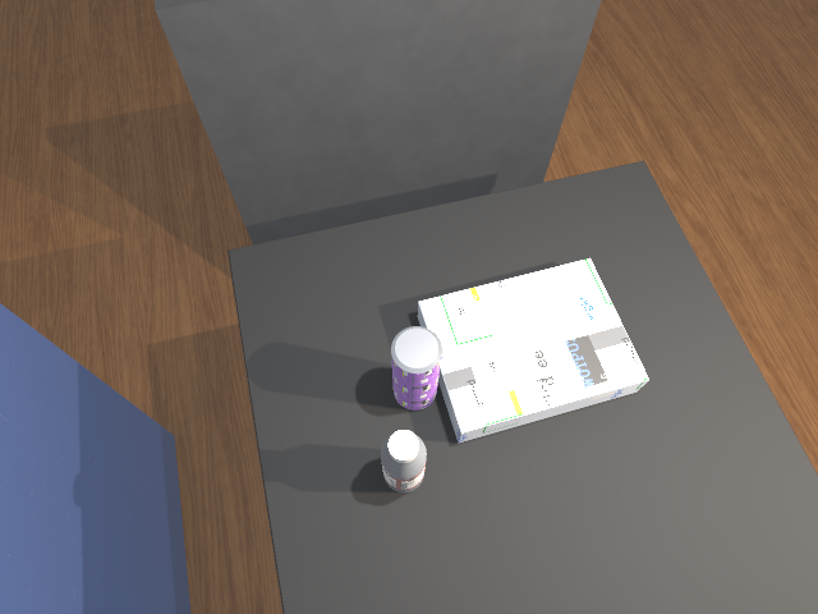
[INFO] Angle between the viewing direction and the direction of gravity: 27 degrees
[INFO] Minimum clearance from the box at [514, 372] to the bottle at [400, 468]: 0.05m
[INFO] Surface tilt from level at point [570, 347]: 0 degrees
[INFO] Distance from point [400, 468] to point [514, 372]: 0.19m
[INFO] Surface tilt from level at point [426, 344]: 0 degrees
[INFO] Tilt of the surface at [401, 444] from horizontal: 0 degrees
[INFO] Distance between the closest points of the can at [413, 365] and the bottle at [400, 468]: 0.05m
